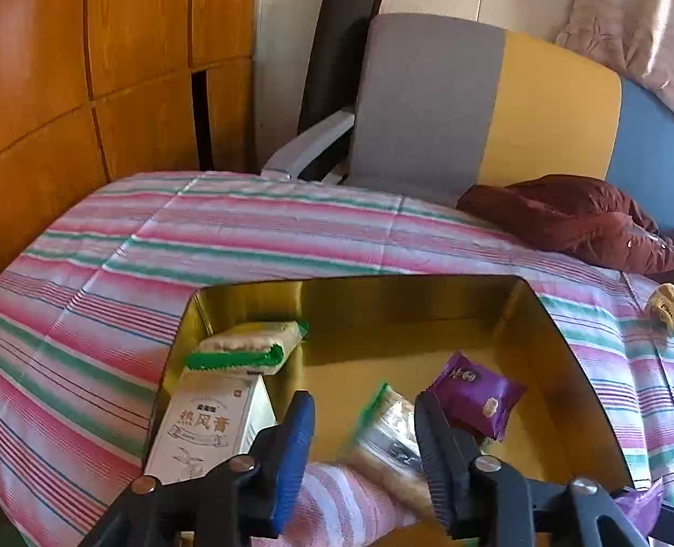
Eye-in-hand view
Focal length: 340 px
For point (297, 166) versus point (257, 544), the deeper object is point (297, 166).
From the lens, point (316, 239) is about 14.7 in away.
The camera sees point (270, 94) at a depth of 46.7 in.
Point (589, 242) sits 13.3 in from the camera.
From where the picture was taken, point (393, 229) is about 15.4 in away.
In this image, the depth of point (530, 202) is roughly 14.2 in.
